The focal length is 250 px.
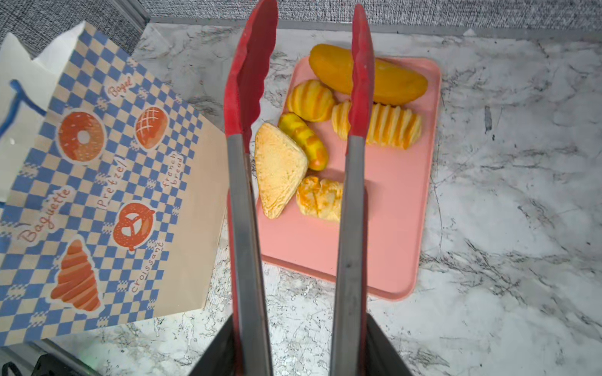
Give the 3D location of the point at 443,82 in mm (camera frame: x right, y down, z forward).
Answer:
(246, -171, 435)

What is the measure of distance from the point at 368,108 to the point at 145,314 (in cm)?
36.5

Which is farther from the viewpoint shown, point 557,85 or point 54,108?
point 557,85

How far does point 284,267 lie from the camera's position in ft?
1.34

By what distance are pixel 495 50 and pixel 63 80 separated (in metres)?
0.60

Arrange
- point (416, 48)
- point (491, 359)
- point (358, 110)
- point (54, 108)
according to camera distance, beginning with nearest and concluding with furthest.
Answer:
point (358, 110) → point (54, 108) → point (491, 359) → point (416, 48)

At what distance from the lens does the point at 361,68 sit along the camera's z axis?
0.12 meters

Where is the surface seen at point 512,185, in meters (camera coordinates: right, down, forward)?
(0.308, -0.004, 0.368)

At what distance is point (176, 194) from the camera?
1.176ft

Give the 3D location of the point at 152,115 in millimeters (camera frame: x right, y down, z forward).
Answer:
(-185, -84, 315)

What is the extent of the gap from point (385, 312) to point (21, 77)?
51.8 cm

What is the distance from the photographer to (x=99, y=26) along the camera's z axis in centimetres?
64.3

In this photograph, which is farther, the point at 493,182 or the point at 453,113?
the point at 453,113

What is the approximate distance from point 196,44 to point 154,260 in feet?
1.67

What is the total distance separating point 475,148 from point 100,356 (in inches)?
28.15

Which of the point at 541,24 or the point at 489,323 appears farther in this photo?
the point at 541,24

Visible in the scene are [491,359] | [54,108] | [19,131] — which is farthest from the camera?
[491,359]

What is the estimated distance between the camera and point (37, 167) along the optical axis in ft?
0.71

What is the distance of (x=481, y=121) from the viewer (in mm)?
403

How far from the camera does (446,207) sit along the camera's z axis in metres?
0.38

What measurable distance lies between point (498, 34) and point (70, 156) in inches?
25.29

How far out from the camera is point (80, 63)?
0.796 feet

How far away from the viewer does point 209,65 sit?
1.915 ft
